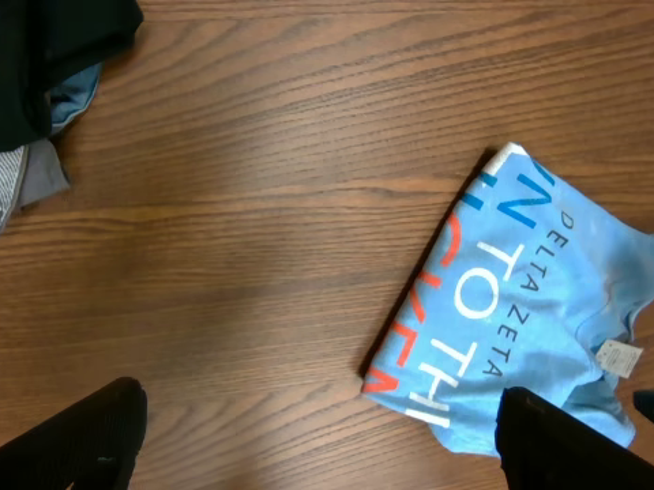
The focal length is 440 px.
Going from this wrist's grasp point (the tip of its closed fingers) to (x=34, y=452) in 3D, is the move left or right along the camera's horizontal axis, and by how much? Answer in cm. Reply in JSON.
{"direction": "left", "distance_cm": 4.0}

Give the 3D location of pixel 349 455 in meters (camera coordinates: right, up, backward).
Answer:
(0.019, -0.183, -0.383)

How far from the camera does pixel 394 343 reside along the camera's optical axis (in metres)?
0.34

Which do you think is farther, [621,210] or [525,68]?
[621,210]

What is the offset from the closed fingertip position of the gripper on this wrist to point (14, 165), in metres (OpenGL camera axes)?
(-0.177, 0.079, -0.154)

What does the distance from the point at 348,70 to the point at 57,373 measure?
1.028 ft

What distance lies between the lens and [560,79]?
359mm

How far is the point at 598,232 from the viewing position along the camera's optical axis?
0.36 metres

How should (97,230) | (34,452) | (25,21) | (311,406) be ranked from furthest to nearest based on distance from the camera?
1. (311,406)
2. (97,230)
3. (25,21)
4. (34,452)

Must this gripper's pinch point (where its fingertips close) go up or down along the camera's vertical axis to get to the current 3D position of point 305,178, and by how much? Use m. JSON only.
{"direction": "up", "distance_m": 0.084}

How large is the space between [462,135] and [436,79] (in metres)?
0.05

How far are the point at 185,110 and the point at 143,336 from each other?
0.17 meters

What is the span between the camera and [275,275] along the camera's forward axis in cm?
34.5

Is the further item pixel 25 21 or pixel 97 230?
pixel 97 230

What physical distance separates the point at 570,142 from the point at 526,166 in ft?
0.21

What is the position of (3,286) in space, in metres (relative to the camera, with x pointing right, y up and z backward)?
(-0.230, -0.029, -0.310)

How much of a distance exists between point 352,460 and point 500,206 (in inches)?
9.80

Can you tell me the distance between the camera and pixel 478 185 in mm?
337

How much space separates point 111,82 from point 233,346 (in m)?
0.21

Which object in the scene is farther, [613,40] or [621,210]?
[621,210]

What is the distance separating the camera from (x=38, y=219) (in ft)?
1.01

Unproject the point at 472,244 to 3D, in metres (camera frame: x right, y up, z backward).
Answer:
(0.110, 0.001, -0.337)

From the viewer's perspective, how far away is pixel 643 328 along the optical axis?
41.6cm

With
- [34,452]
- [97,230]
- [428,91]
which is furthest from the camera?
[428,91]

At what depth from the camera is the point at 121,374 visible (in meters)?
0.34

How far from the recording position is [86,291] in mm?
321

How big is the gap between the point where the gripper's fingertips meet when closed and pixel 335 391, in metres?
0.29
